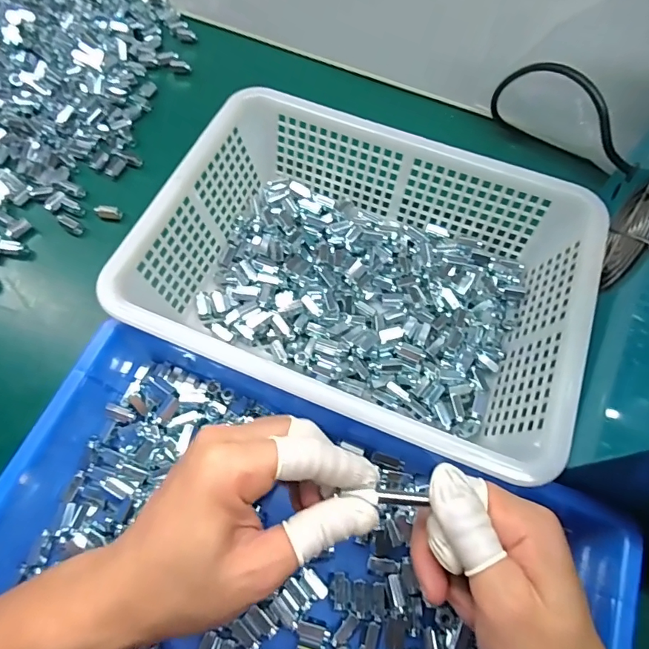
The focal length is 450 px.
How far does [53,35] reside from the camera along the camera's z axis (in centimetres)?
48.8

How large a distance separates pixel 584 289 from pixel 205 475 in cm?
27.5

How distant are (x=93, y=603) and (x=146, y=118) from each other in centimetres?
45.4

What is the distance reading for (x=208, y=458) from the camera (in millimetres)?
188

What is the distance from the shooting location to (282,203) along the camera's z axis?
0.41 m

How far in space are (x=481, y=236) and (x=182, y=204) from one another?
0.840ft

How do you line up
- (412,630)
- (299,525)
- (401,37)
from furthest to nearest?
(401,37) → (412,630) → (299,525)

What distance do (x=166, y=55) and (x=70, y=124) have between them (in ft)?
0.45

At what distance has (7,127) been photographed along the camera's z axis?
449 millimetres

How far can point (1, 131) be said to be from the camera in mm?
449

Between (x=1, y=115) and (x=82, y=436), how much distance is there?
355 mm

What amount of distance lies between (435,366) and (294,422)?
17.3 cm

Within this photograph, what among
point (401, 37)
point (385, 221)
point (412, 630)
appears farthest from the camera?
point (401, 37)

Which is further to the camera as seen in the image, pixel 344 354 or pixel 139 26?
pixel 139 26

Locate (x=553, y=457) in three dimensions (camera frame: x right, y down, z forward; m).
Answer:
(0.135, 0.078, 0.263)

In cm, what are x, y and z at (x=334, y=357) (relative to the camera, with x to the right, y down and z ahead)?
(0.9, 2.7, 36.0)

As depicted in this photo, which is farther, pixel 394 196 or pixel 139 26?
pixel 139 26

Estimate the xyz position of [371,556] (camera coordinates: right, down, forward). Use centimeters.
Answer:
(3.2, 15.7, 30.6)

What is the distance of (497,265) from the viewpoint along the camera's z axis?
0.39m

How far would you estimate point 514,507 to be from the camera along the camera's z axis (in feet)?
0.68

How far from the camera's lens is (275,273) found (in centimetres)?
38.3

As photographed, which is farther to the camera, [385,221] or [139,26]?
[139,26]

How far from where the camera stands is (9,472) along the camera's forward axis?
0.27 metres
